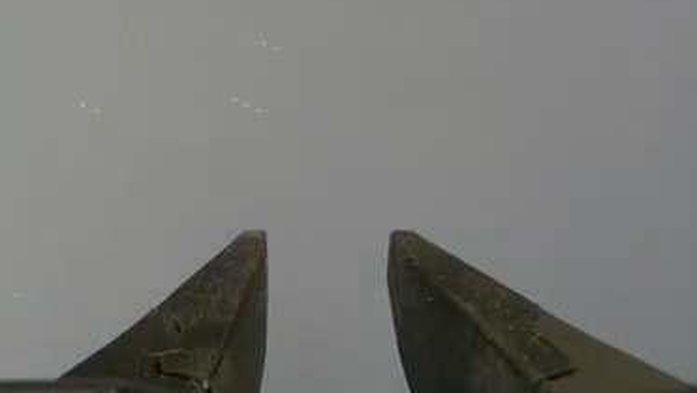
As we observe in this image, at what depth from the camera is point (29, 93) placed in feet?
0.72

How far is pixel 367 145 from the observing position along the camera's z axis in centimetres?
22.4

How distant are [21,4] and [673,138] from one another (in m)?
0.26

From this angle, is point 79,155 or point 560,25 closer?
point 79,155

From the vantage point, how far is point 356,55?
23.2 centimetres

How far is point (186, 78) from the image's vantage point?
226mm

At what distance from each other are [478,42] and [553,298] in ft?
0.32

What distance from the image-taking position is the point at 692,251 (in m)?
0.22

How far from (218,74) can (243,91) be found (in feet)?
0.04

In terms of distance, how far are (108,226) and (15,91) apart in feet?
0.22

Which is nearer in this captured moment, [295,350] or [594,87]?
[295,350]

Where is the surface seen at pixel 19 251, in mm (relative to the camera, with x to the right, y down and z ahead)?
(-118, 20, 207)

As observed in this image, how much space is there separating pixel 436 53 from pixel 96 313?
0.512 feet

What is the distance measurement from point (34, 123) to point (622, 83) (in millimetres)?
221

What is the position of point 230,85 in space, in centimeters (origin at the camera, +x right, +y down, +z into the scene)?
(-4.5, -4.2, 22.6)

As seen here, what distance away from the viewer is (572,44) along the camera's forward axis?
0.24m

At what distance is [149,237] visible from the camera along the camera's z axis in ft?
0.69

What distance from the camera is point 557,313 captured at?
21.5cm

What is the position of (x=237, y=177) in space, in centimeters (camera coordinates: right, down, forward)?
(-4.1, -0.7, 21.9)

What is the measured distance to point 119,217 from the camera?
0.21 m
